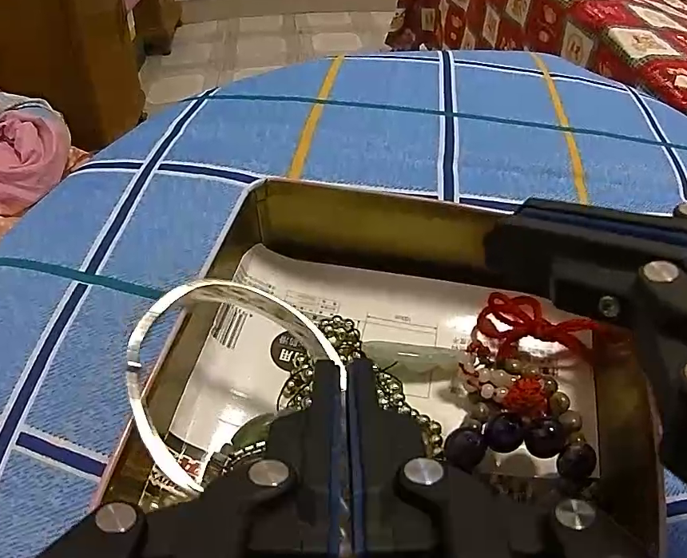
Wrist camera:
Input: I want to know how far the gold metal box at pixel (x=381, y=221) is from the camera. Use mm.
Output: 190 millimeters
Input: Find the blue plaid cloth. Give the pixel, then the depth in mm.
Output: (x=411, y=128), 272 millimeters
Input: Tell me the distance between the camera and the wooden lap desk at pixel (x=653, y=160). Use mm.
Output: wooden lap desk not visible
